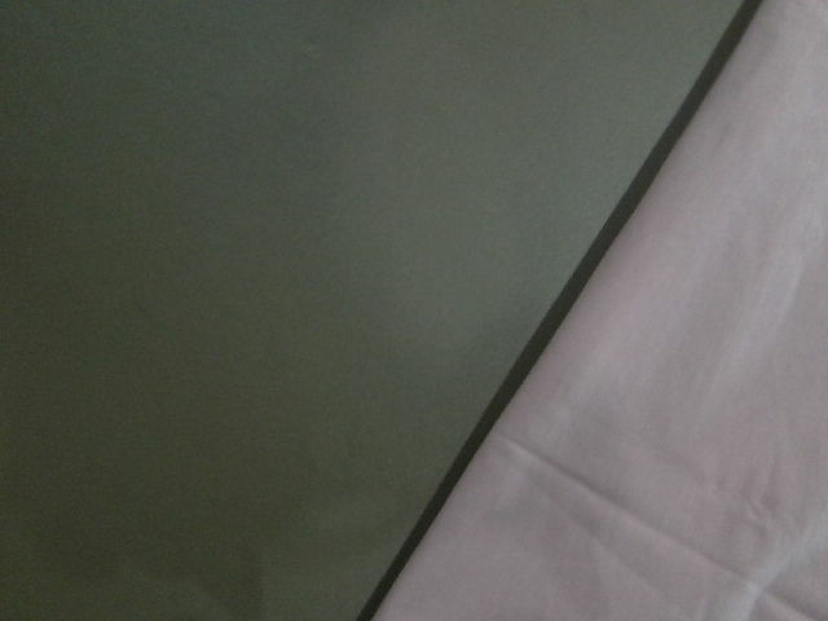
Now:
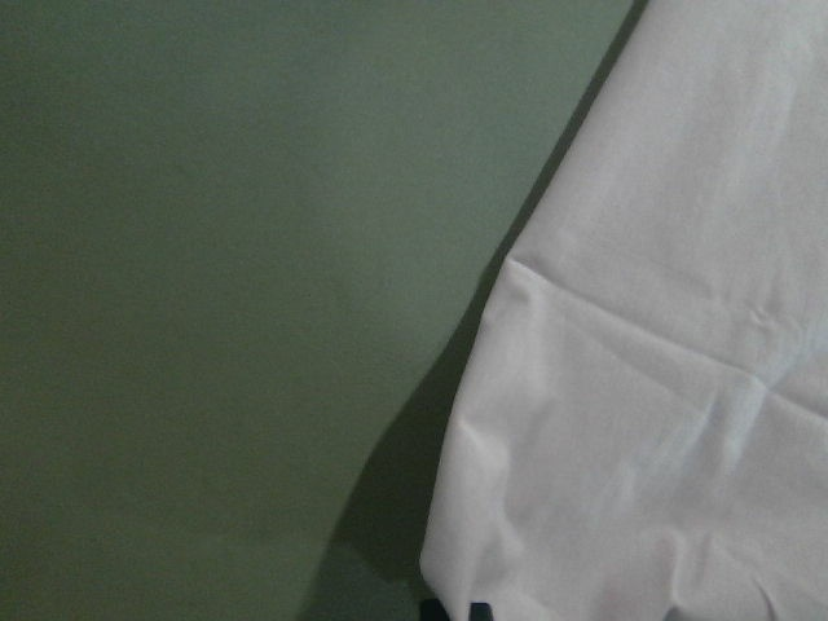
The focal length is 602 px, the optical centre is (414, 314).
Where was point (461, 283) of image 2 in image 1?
[440, 455]
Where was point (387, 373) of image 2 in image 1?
[351, 551]
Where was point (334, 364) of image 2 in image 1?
[293, 538]
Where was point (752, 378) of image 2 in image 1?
[744, 581]
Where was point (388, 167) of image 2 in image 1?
[373, 321]
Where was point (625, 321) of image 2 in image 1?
[613, 508]
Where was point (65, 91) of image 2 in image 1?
[27, 212]
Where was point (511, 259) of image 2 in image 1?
[496, 433]
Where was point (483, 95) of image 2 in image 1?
[481, 250]
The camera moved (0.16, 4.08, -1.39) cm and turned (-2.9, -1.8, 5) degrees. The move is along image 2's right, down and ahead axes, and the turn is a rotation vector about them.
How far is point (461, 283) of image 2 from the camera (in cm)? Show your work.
In image 1: (440, 455)
Lens distortion: small
Without the rotation = (440, 455) rotated by (2.9, 1.8, -5) degrees = (469, 420)
Parallax in y = 420 - 283 = 137 px
Pixels from centre = 420 - 314 = 106 px
Depth = (focal length * move down - pixels from centre * move ahead) / parallax = (602 * 4.08 - 106 * (-1.39)) / 137 = (2456.16 - (-147.34)) / 137 = 2603.5 / 137 = 19.0 cm
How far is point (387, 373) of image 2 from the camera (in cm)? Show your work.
In image 1: (351, 551)
Lens distortion: small
Without the rotation = (351, 551) rotated by (2.9, 1.8, -5) degrees = (390, 520)
Parallax in y = 520 - 373 = 147 px
Pixels from centre = 520 - 314 = 206 px
Depth = (focal length * move down - pixels from centre * move ahead) / parallax = (602 * 4.08 - 206 * (-1.39)) / 147 = (2456.16 - (-286.34)) / 147 = 2742.5 / 147 = 18.7 cm
